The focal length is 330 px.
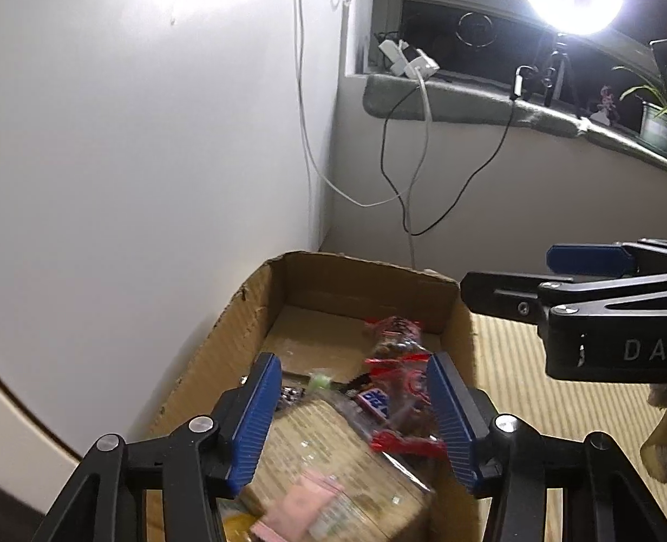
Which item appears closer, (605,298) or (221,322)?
(605,298)

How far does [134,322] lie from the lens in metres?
0.17

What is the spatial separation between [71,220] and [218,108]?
0.15 metres

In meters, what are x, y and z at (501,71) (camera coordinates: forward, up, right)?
(1.042, 0.812, 0.661)

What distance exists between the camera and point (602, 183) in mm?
497

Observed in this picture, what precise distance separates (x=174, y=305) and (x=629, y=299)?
0.25 m

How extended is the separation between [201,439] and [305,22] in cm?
43.3

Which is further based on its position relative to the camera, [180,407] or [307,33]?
[307,33]

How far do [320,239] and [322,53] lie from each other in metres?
0.33

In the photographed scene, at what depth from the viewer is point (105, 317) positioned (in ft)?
0.49

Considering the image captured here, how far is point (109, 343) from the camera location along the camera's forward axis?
0.501ft

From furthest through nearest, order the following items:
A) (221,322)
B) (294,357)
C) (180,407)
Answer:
(294,357) > (221,322) > (180,407)

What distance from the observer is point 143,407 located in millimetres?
184

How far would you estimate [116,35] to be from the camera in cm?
10.6

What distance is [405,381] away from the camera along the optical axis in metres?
0.19

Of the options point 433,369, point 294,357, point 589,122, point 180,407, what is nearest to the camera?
point 433,369

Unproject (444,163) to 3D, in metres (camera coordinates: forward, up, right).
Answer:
(0.572, 0.201, 0.204)

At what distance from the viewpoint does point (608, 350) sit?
0.06 m

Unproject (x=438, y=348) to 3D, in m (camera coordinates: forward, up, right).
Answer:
(0.279, -0.069, 0.093)

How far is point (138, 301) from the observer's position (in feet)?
0.58

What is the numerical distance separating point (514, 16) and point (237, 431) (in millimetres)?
1468

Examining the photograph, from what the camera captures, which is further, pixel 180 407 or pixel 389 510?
pixel 180 407

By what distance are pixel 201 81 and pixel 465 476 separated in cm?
25.3
